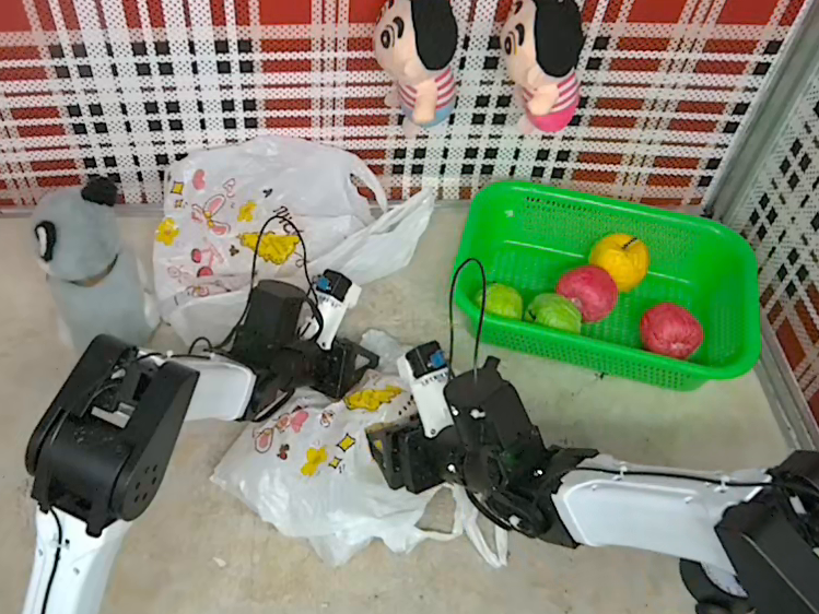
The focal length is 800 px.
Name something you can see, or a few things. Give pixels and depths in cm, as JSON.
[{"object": "blue-dressed hanging doll", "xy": [417, 32], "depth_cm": 92.5}, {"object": "pink-dressed hanging doll", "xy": [542, 39], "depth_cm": 94.0}]
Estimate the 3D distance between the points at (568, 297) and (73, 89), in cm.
73.1
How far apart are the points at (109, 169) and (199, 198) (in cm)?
18.8
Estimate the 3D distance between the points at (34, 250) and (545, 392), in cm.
65.9
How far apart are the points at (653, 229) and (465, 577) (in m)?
0.551
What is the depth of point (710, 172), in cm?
122.7
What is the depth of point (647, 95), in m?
1.130
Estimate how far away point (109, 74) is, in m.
1.099
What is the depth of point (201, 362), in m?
0.749
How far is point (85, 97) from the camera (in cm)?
112.9
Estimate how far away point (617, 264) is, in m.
1.084
